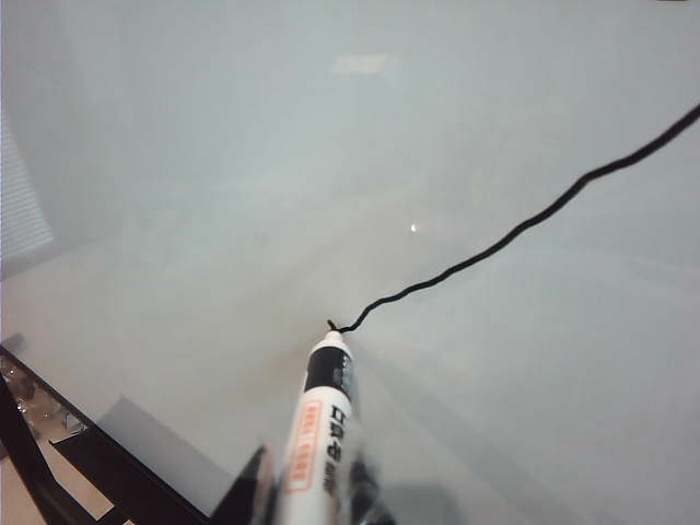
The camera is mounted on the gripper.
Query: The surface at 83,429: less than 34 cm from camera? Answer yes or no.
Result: No.
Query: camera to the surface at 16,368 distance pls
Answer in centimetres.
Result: Looks like 55.5 cm.
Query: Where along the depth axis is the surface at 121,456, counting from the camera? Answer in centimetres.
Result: 45.3 cm from the camera.
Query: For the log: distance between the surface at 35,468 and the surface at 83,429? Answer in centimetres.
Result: Somewhere around 68.2 cm.
